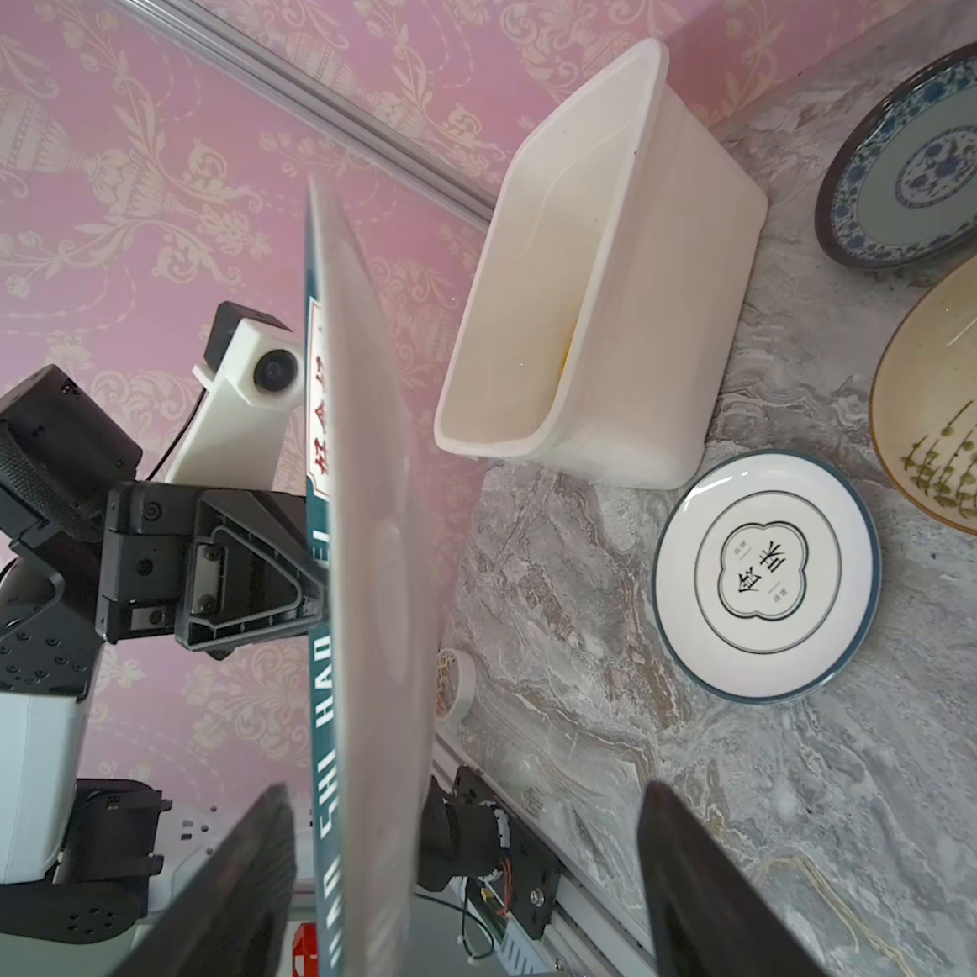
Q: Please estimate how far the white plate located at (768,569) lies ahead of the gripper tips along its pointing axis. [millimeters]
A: That'd be 301 mm.
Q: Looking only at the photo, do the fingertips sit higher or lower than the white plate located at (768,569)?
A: In the photo, the fingertips appear lower than the white plate located at (768,569).
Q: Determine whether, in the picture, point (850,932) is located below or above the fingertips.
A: Point (850,932) appears below the fingertips in the picture.
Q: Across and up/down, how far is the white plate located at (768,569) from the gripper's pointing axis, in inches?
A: Go 9.2 in right and 6.0 in down.
